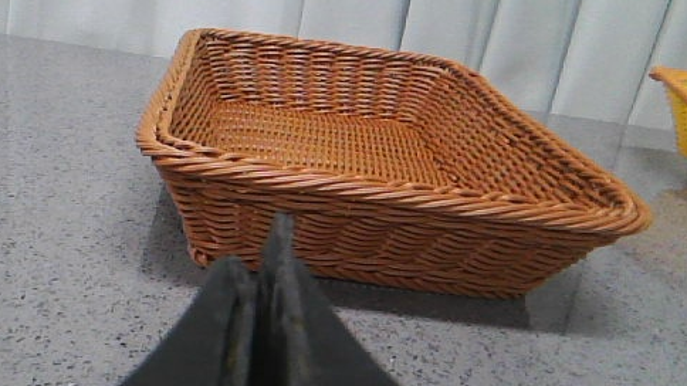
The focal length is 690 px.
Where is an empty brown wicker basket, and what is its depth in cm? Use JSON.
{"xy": [376, 212], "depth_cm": 30.2}
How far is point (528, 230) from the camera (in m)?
0.306
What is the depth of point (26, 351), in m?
0.265
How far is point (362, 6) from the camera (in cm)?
76.4
